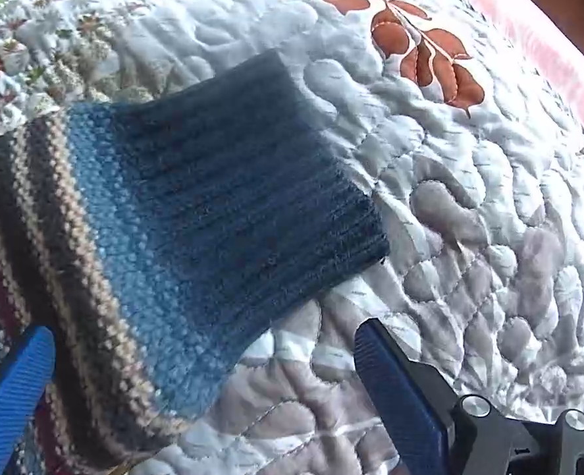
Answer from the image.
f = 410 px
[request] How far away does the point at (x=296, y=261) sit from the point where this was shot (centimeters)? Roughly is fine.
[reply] 14 centimeters
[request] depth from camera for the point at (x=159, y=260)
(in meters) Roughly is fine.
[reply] 0.13 meters
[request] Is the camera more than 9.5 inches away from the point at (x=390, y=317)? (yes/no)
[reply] no
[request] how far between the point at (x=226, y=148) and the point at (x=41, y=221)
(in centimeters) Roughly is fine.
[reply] 7 centimeters
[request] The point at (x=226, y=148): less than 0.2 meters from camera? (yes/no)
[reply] yes
